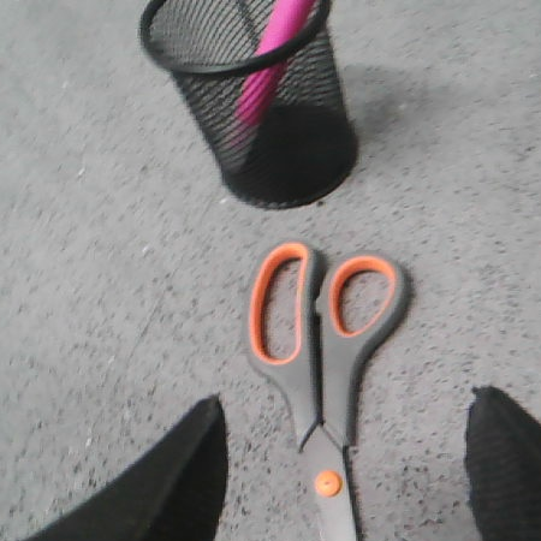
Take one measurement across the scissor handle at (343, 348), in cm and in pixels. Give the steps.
Real span ≈ 7.3 cm
Endpoints: (323, 399), (381, 255)
Span in the image = √((381 - 323)² + (399 - 255)²) = 155 px
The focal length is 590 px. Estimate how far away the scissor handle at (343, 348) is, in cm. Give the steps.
Distance = focal length × real span / span in the image = 590 × 7.3 / 155 = 27.8 cm
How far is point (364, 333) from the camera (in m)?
0.260
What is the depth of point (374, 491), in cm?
23.4
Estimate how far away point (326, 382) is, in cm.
25.2
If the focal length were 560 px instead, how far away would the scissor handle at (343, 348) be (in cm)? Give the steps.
Distance = focal length × real span / span in the image = 560 × 7.3 / 155 = 26.4 cm
